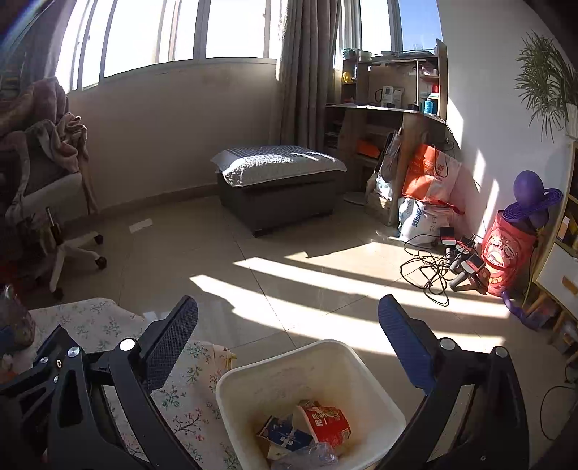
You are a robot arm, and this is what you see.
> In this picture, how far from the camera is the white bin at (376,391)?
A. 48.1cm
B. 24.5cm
B. 24.5cm
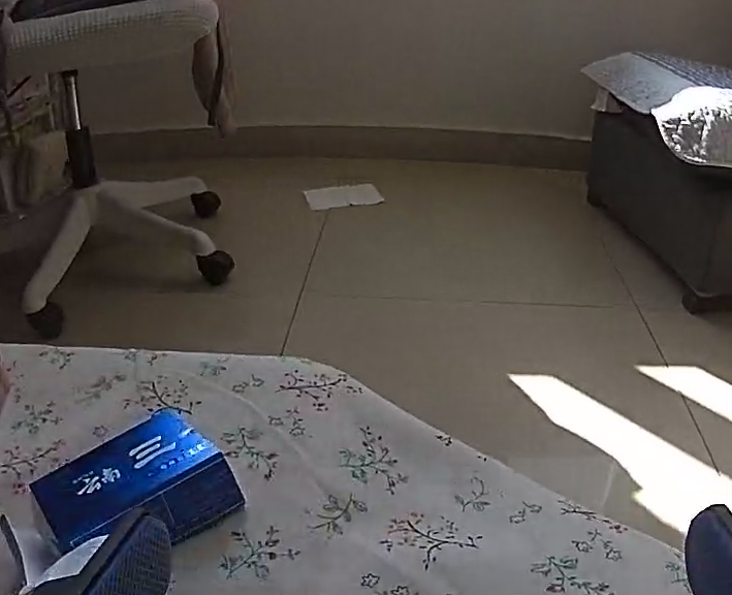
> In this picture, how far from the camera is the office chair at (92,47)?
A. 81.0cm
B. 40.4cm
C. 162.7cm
A. 81.0cm
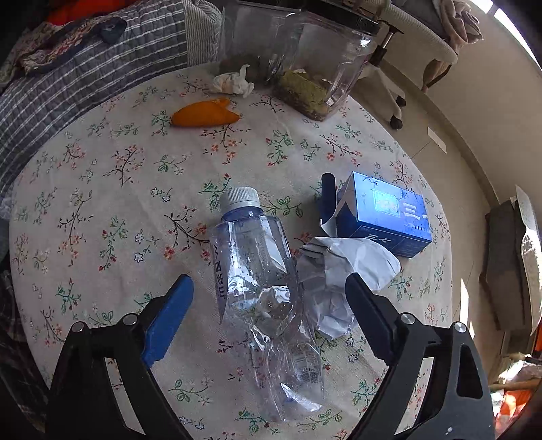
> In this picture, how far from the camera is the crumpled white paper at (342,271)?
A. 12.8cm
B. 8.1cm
A. 12.8cm
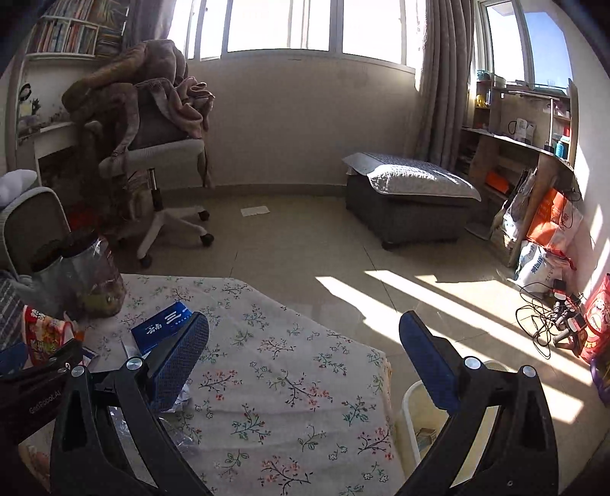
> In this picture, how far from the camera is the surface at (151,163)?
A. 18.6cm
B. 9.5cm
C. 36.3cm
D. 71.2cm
D. 71.2cm
